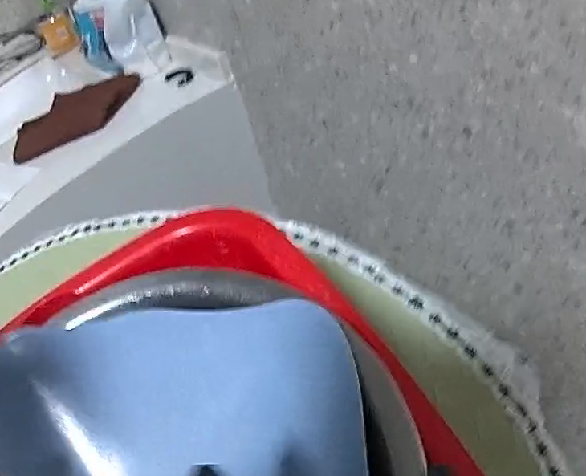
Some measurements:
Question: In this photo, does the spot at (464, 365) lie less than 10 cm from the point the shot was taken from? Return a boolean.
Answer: False

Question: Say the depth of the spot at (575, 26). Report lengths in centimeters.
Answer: Approx. 21.7 cm.

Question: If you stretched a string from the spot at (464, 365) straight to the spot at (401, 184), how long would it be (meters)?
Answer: Approx. 0.270 m.

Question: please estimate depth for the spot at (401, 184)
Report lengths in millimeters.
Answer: Approx. 449 mm.

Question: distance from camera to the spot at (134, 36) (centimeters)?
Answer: Approx. 64.5 cm.

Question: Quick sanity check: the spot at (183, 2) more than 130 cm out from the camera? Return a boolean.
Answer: False

